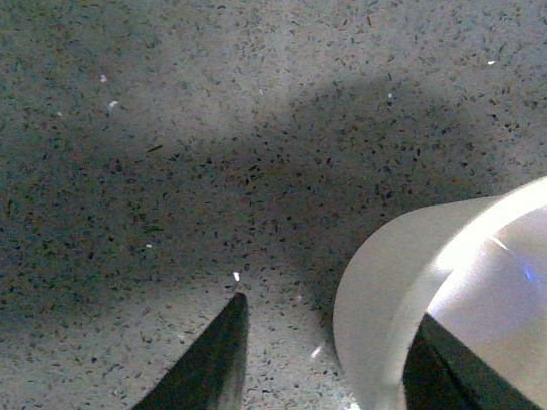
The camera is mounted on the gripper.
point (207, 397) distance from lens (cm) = 7
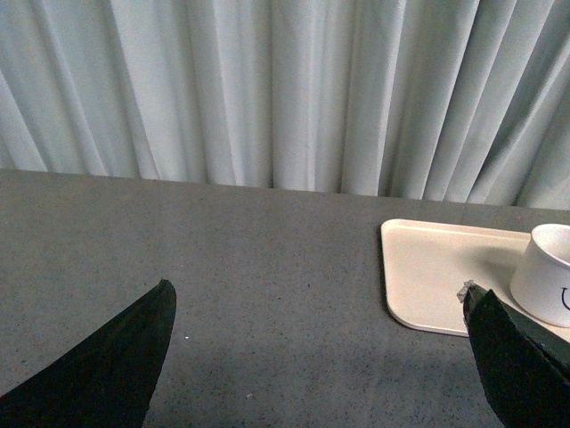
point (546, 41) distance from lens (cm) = 50
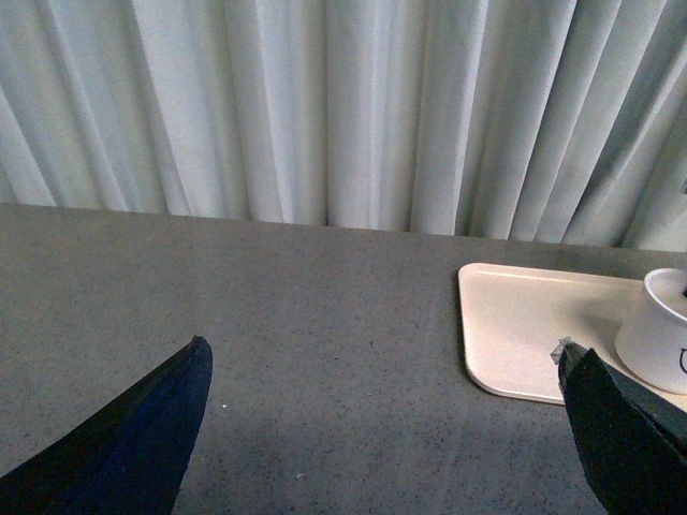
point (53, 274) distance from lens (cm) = 56
